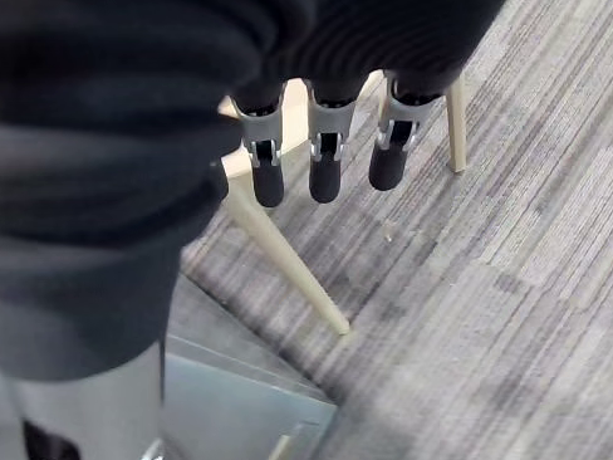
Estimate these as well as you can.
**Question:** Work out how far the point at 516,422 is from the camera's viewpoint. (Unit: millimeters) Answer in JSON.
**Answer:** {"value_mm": 534}

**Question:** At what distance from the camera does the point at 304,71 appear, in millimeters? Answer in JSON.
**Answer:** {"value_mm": 87}

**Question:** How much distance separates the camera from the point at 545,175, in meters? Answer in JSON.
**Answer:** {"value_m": 0.688}

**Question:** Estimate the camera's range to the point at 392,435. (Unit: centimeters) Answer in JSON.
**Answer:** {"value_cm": 56.6}

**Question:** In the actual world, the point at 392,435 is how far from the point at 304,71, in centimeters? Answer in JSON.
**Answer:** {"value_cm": 59.3}

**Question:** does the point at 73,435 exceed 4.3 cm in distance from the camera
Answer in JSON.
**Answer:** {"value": true}

